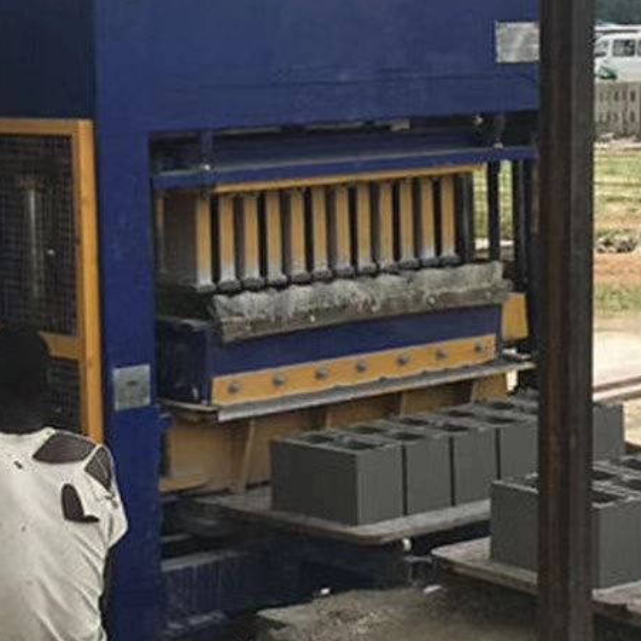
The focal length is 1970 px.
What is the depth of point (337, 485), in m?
5.715
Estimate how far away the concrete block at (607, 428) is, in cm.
639.1
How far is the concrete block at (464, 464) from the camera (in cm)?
594.9
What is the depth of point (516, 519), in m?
5.219
